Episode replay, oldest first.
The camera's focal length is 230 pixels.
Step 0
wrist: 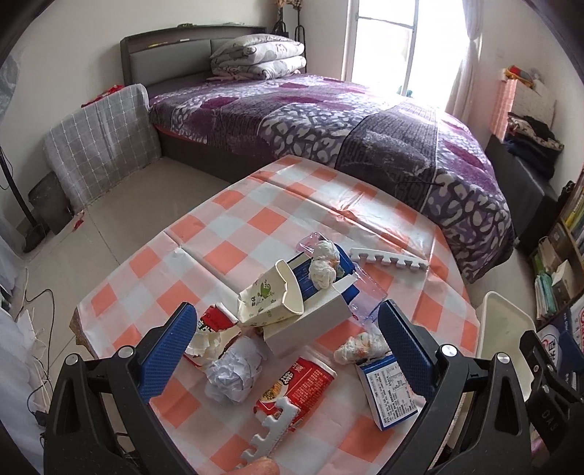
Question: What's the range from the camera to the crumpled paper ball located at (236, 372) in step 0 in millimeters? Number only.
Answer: 211

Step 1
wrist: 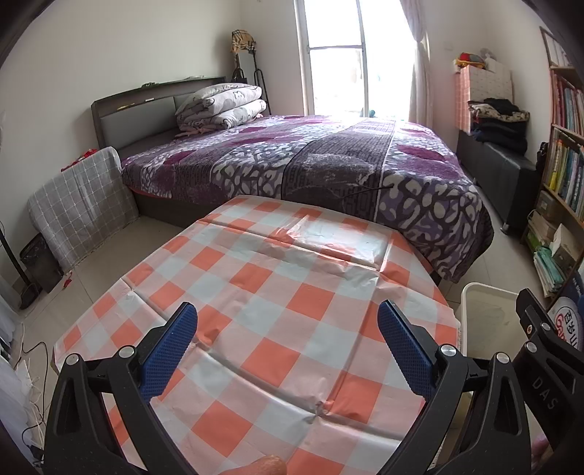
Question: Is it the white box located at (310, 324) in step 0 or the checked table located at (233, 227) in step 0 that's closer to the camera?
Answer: white box

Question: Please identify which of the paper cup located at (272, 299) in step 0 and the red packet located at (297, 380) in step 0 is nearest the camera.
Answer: red packet

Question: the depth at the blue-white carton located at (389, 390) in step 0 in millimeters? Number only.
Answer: 217

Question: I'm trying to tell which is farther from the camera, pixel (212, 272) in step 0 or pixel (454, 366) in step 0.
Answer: pixel (212, 272) in step 0

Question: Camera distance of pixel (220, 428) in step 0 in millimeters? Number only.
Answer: 198

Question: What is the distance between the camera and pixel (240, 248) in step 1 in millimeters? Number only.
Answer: 445

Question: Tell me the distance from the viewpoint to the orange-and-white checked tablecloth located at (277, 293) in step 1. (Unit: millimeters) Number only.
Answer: 352

